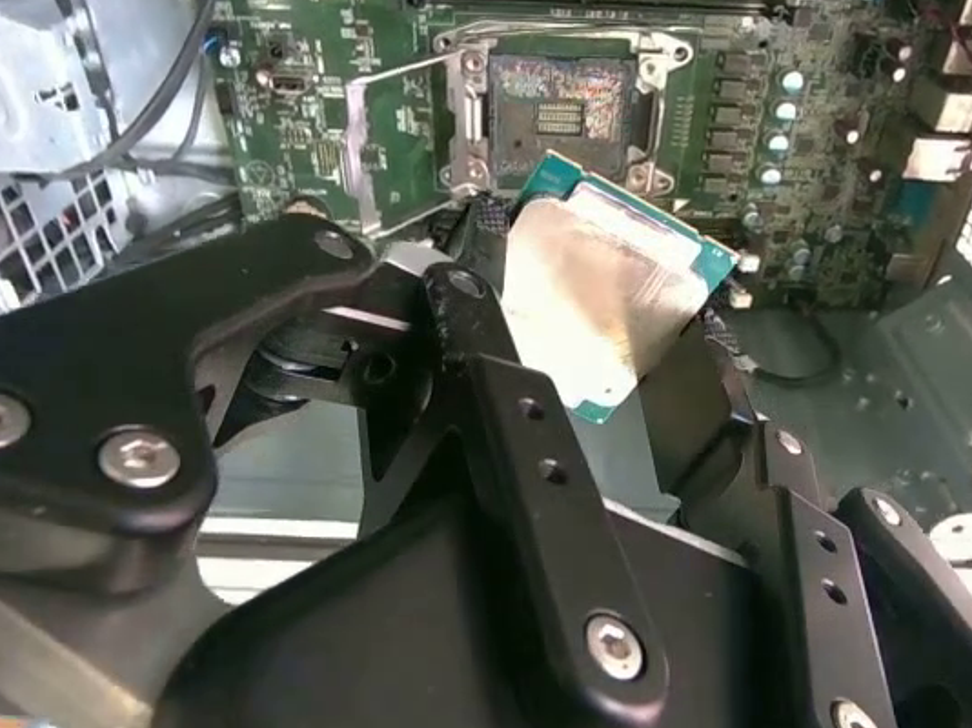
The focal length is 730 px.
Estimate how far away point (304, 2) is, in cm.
27.8
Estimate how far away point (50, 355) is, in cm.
6.4
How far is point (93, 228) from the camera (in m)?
0.32
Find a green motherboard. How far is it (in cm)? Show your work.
Pixel: (716, 53)
Endpoints: (219, 103), (903, 103)
Size in the image = 903 - 219 = 684 px
True size: about 28.3 cm
Distance from the camera = focal length * true size / size in the image = 730 * 28.3 / 684 = 30.2 cm
